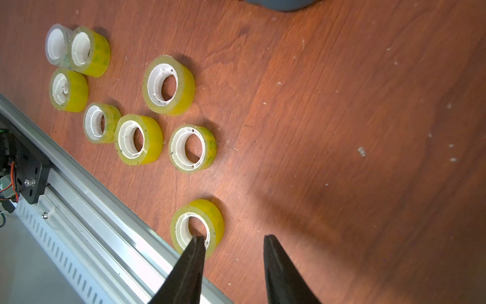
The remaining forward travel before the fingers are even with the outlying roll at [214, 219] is 43 mm.
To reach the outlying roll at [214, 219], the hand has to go left.
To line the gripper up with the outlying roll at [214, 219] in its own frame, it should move 21 mm left and 26 mm down.
